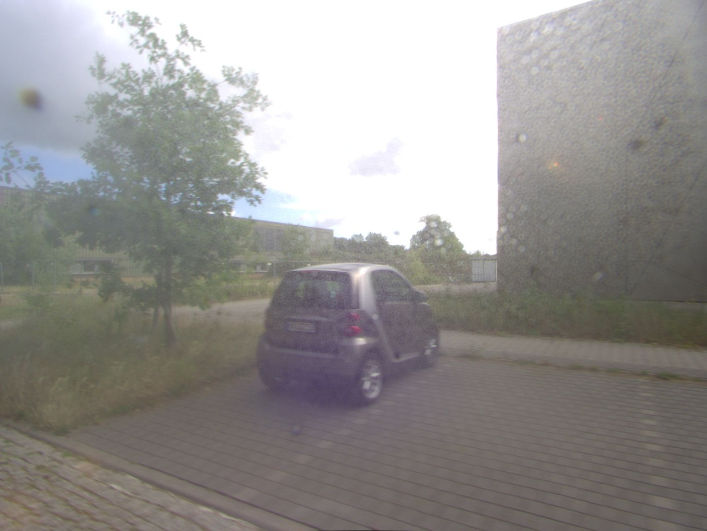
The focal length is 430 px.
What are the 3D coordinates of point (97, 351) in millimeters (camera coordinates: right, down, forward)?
(-3678, 1188, 6284)

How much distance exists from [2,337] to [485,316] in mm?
9173

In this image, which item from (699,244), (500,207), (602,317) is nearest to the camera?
(602,317)

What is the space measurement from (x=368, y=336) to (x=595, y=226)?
13008 mm

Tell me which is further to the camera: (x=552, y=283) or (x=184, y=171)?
(x=552, y=283)

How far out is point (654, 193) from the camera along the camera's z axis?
45.7 feet

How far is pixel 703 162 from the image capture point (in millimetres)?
13265

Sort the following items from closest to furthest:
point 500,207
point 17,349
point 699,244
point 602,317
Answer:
point 17,349 → point 602,317 → point 699,244 → point 500,207

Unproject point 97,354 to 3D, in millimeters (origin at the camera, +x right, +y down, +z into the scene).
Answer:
(-3589, 1195, 6126)

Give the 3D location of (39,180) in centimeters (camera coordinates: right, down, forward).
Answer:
(-430, -112, 604)

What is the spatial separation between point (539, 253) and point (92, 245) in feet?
45.9

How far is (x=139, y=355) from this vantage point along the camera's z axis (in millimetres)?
6423

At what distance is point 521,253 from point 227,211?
38.4 ft

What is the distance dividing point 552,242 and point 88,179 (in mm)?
14243

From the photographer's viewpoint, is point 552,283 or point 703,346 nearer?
point 703,346

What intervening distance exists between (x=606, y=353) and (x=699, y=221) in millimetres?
9456

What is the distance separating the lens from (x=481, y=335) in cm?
891

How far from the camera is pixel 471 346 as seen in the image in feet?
25.6

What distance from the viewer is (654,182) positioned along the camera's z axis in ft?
45.7

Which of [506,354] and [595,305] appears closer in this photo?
[506,354]

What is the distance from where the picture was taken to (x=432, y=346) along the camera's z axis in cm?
652

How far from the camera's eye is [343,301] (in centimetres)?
482

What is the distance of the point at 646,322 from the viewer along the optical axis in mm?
7964
